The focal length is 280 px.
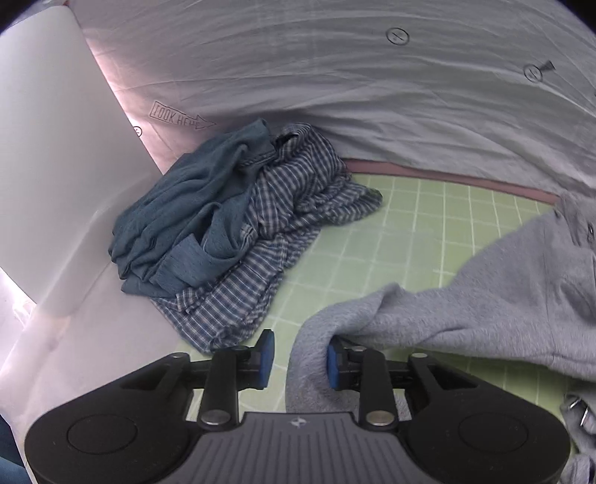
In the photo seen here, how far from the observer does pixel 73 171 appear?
36.1cm

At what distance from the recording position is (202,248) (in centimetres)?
30.2

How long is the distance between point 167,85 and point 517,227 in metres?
0.603

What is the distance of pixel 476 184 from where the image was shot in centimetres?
33.4

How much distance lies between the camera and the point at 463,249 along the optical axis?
27.6 centimetres

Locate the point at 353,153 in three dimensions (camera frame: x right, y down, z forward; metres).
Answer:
(0.089, -0.186, 0.404)

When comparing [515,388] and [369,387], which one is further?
[515,388]

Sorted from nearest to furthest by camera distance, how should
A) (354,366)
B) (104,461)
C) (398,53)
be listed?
1. (104,461)
2. (354,366)
3. (398,53)

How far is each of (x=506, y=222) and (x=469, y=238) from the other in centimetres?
7.1

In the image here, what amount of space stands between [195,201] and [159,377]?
0.283 metres

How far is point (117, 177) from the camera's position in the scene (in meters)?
0.443

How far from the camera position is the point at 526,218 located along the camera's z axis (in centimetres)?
27.6

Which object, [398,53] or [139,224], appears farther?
[139,224]

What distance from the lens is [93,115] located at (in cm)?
36.3

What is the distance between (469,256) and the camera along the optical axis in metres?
0.267

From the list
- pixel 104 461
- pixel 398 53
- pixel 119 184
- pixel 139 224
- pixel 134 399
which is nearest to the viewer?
pixel 104 461

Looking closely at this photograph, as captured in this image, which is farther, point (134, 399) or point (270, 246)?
point (270, 246)

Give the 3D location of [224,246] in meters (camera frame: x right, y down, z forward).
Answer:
(-0.078, -0.027, 0.293)

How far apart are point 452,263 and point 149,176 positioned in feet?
1.865

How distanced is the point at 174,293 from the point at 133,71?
0.441 meters

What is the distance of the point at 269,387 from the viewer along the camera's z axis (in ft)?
0.775

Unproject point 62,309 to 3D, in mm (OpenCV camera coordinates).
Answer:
(-417, 67, 359)

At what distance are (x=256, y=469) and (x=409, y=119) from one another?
1.405ft
